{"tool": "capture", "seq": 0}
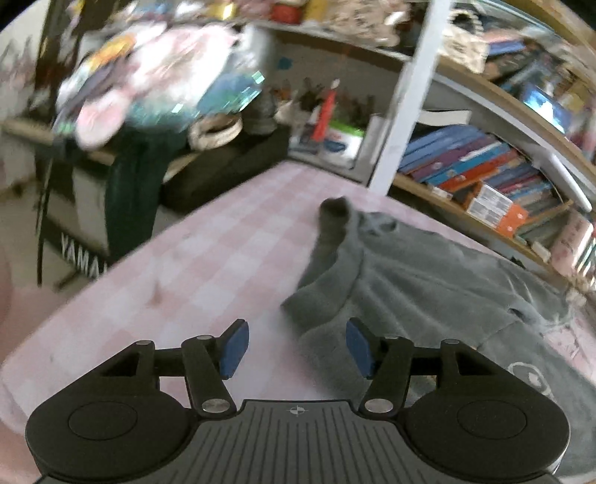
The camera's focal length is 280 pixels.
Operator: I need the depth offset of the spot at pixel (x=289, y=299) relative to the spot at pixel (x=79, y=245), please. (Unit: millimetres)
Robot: -423
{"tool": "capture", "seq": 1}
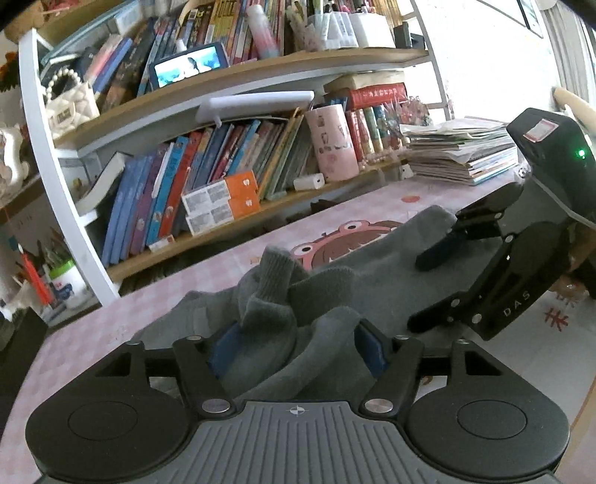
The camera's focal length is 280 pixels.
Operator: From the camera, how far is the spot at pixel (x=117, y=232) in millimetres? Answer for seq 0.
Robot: 323
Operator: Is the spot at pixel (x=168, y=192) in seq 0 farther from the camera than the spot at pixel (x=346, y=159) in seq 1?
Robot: nope
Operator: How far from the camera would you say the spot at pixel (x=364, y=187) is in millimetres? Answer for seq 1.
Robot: 604
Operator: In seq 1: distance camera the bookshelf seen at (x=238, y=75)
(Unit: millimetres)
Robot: 440
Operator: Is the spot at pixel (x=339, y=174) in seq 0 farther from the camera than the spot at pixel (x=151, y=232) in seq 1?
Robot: yep
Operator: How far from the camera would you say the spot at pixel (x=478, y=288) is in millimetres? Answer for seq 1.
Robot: 152
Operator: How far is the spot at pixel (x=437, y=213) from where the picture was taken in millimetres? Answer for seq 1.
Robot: 281
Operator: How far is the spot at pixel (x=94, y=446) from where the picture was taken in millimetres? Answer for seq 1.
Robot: 37
